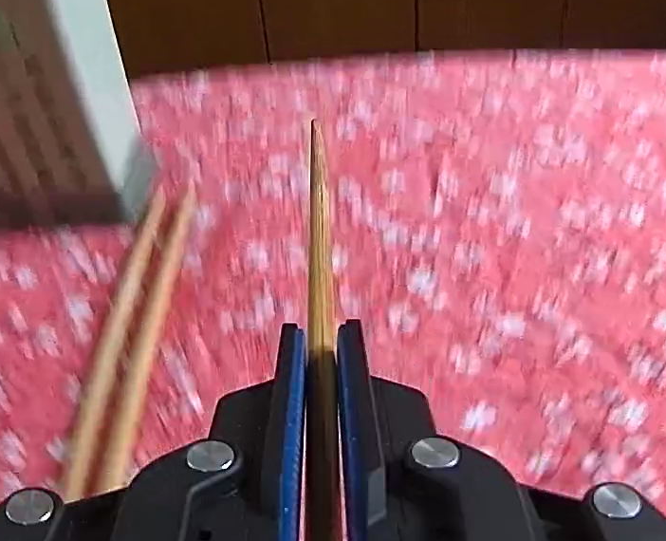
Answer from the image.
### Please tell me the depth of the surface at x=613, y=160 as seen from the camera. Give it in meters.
Approximately 0.279 m.

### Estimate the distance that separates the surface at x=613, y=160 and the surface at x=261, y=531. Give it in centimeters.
approx 27.6 cm

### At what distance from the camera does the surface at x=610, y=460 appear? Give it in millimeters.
I'd say 172 mm.

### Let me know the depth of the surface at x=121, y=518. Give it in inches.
Depth: 2.6 in.

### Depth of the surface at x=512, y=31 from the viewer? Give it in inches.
Roughly 54.3 in.

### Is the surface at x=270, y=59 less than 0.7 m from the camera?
No.

